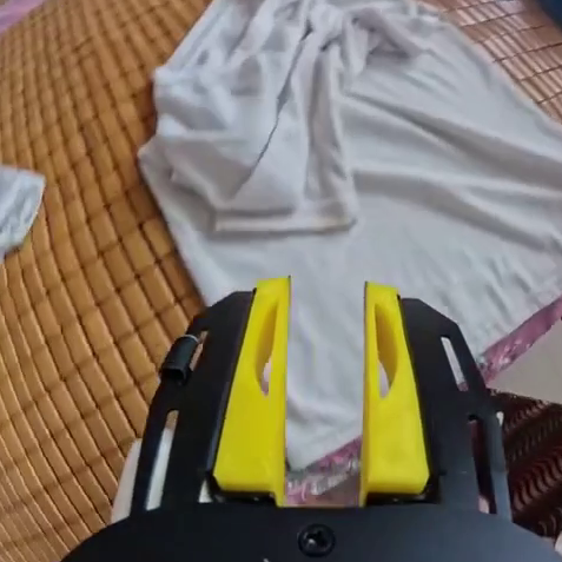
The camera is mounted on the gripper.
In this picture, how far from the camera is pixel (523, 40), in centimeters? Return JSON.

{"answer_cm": 29.0}

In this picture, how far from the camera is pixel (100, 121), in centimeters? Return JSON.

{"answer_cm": 29.3}

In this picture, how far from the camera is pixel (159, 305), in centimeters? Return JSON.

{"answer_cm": 24.9}

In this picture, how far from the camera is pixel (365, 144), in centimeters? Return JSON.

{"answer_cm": 25.9}

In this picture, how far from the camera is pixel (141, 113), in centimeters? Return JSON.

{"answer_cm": 28.9}

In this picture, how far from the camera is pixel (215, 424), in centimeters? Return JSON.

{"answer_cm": 7.3}

